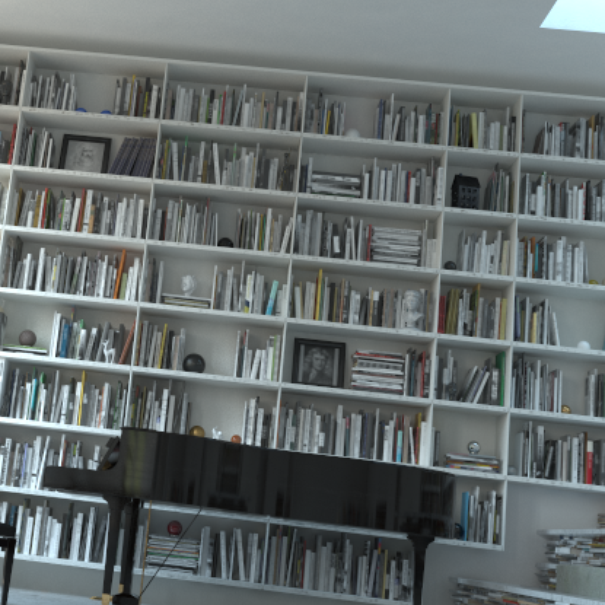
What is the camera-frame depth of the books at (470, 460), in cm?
720.7
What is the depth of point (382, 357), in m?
7.426
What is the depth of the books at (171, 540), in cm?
724.5
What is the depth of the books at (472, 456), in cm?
720.3
